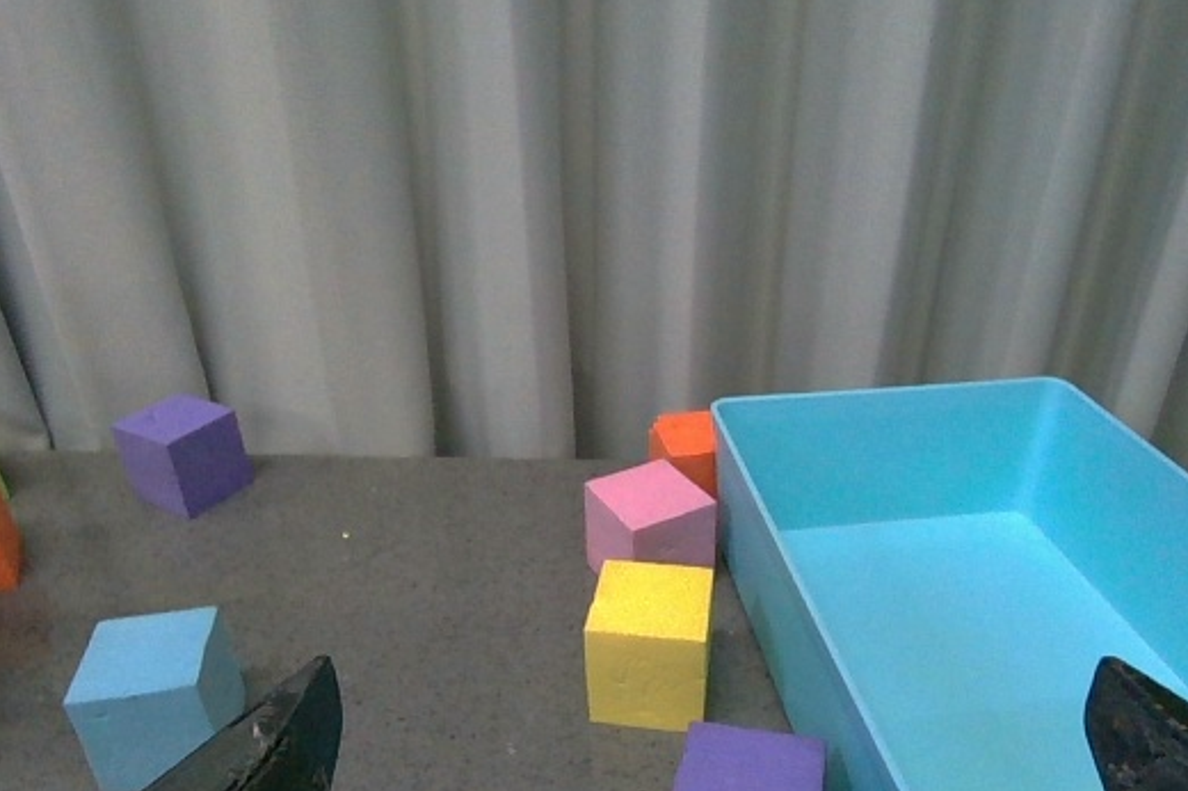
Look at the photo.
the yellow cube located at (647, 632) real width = 59 mm.
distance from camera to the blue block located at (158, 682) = 408 mm.
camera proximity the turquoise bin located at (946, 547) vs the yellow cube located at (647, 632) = The yellow cube.
